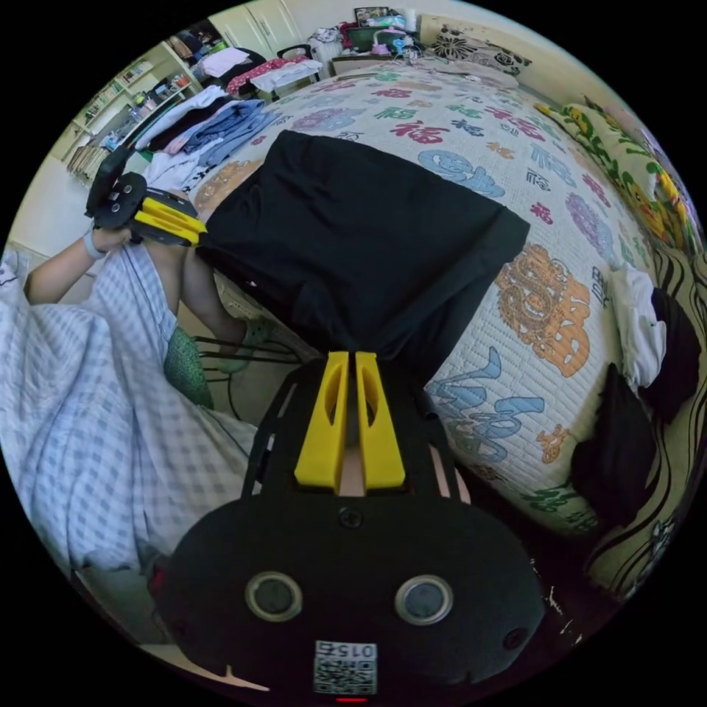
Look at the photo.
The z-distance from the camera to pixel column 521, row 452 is 203 millimeters.
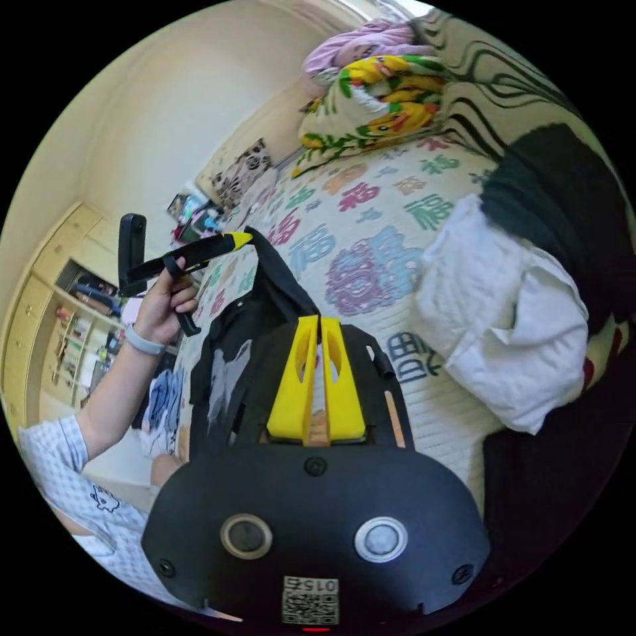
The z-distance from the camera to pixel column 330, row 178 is 601 millimeters.
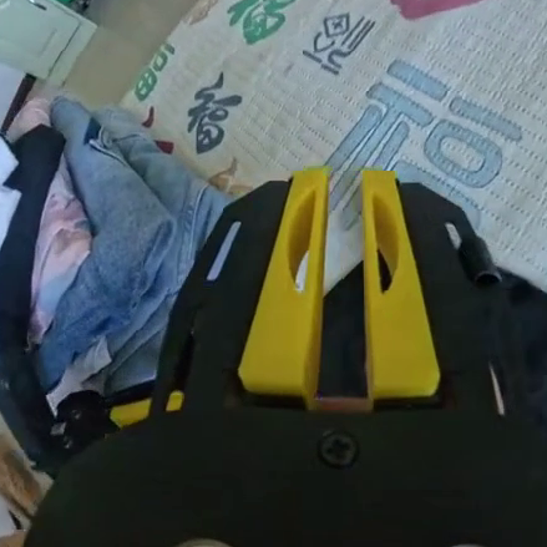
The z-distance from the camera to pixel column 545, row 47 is 174 millimeters.
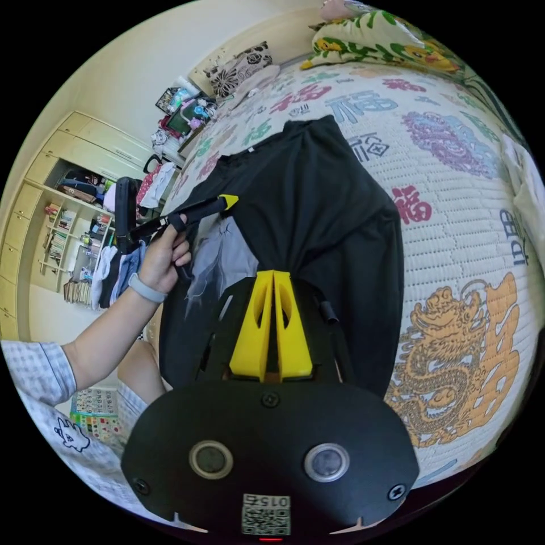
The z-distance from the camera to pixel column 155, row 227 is 199 millimeters.
